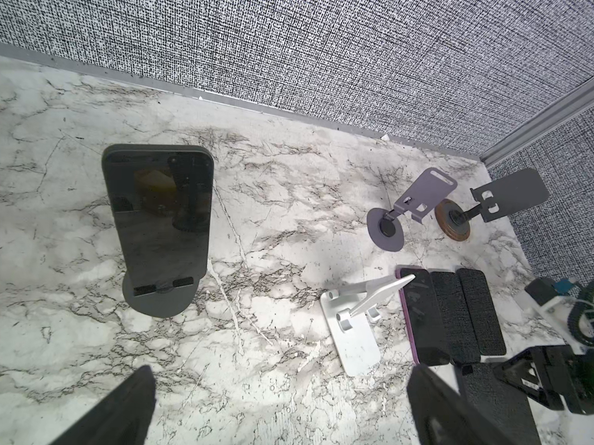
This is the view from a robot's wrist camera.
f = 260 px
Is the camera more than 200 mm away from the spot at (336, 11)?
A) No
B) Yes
B) Yes
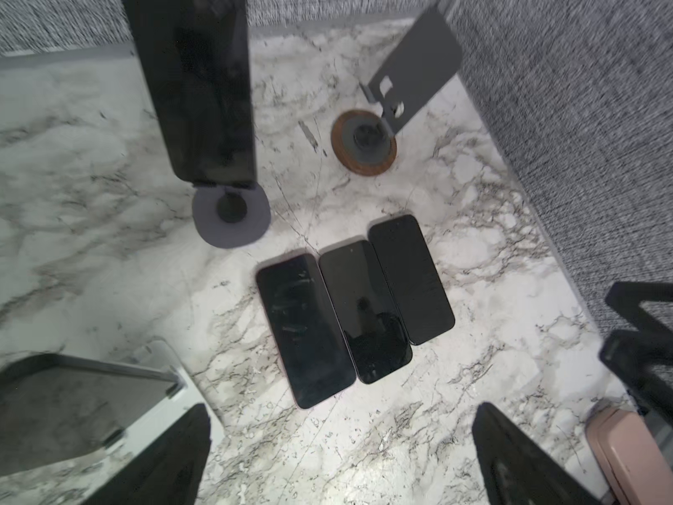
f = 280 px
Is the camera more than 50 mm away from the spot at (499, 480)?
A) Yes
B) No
A) Yes
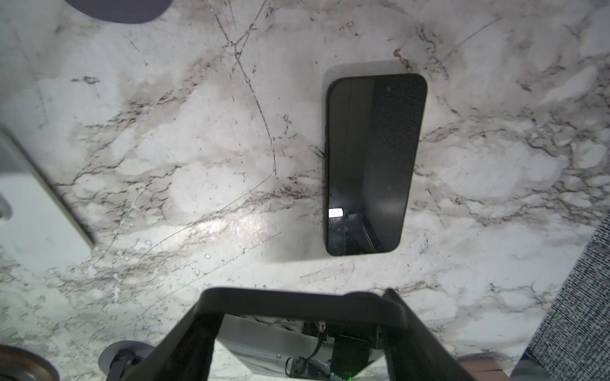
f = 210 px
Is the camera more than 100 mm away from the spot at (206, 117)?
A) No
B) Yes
B) Yes
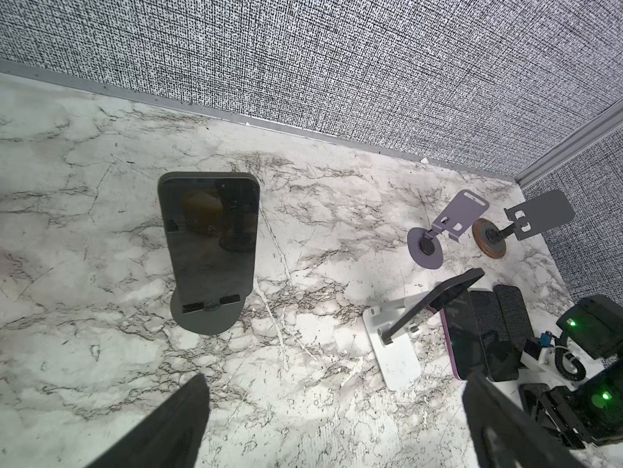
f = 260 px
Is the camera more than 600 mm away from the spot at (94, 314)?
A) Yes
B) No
B) No
